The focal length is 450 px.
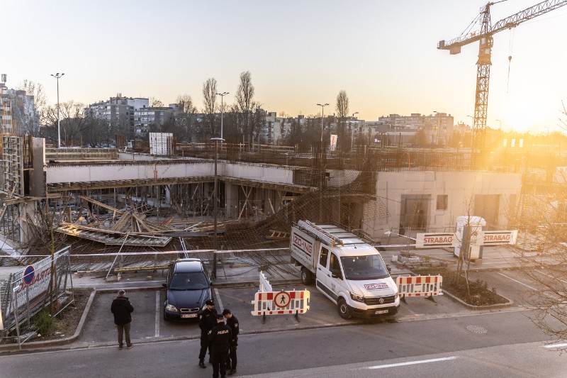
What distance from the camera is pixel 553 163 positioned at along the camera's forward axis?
34688 millimetres

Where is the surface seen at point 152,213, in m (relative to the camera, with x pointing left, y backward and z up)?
(10.45, -36.06, -1.92)

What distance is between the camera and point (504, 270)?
18953 mm

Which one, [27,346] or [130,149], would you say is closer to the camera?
[27,346]

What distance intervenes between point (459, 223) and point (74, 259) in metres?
16.0

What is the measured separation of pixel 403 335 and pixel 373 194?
13.0 m

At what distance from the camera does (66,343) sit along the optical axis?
35.4 feet

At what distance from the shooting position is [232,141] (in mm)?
38094

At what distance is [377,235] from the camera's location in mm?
24391

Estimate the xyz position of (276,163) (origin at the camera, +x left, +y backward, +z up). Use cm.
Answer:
(59, -3588, 202)

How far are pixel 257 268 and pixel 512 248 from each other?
12.0 m

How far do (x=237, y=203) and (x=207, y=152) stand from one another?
51.1ft

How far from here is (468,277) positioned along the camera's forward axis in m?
17.6

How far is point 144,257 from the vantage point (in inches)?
744

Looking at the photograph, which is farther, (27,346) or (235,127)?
(235,127)

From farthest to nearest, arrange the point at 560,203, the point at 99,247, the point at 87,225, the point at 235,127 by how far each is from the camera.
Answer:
the point at 235,127 → the point at 87,225 → the point at 99,247 → the point at 560,203

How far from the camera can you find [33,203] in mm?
23188

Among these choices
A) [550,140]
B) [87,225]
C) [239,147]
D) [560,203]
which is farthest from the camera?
[550,140]

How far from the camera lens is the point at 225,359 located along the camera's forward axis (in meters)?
9.30

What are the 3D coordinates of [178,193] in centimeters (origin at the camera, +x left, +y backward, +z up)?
(826, -3562, -39)

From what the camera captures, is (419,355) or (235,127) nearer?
(419,355)

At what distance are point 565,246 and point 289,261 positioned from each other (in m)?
11.5

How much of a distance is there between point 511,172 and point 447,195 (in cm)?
572
